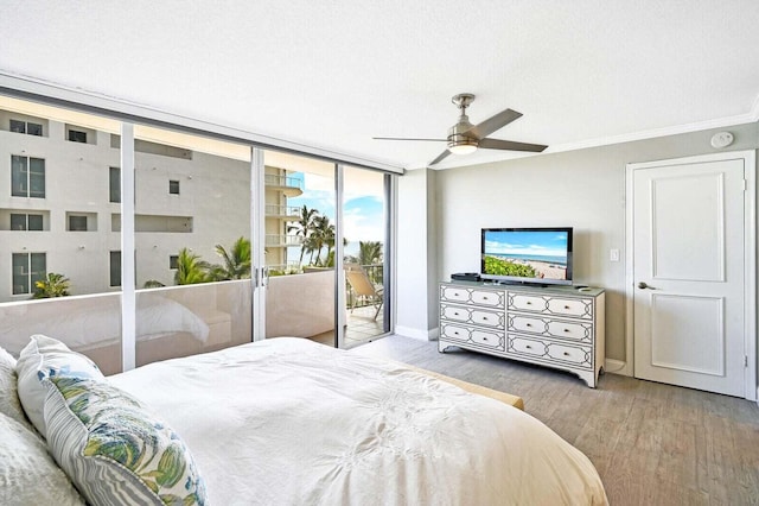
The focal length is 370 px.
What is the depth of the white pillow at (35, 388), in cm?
110.7
